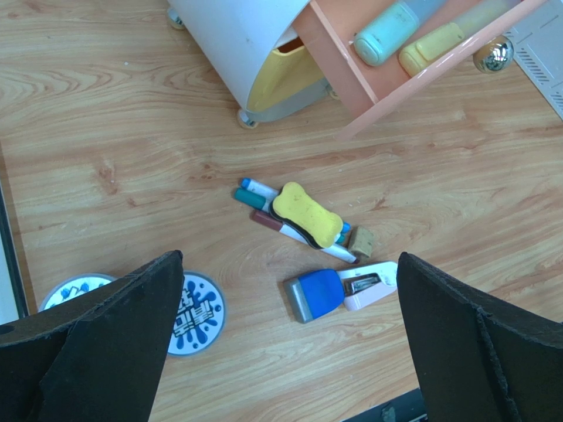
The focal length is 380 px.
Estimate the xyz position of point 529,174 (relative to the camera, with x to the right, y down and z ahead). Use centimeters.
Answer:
(33.7, -5.0, 50.6)

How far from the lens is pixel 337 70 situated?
21.8 centimetres

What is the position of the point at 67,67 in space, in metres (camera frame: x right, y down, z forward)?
(-0.200, -0.134, 0.360)

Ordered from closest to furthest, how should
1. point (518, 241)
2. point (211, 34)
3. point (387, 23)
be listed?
point (387, 23), point (211, 34), point (518, 241)

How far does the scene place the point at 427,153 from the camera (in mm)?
462

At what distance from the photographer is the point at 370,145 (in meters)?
0.441

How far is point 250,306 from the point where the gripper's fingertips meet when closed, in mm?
234

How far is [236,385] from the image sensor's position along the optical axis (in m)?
0.353

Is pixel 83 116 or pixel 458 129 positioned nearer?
pixel 83 116

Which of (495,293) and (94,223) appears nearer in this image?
(94,223)

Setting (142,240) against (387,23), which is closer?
(387,23)

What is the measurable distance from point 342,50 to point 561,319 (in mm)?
485

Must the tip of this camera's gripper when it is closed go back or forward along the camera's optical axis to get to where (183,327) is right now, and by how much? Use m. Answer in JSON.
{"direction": "forward", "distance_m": 0.135}

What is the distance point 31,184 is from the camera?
0.334m

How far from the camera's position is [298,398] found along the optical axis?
36.7cm

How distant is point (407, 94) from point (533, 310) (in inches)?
16.49

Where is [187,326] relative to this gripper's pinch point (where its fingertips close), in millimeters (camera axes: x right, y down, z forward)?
(-73, 66, 136)

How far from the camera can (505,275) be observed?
46.5cm

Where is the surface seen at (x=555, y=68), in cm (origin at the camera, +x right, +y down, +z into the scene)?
(37.4, -19.5, 50.6)

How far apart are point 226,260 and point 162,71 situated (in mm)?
201

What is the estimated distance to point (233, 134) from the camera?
395 mm

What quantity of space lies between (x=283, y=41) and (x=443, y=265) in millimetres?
329

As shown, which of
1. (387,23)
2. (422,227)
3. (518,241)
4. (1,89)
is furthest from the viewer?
(518,241)

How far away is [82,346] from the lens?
78 millimetres

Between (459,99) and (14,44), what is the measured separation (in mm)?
497

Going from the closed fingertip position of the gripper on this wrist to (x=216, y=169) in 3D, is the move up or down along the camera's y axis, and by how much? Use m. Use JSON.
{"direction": "up", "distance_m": 0.062}

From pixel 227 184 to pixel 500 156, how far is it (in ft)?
1.199
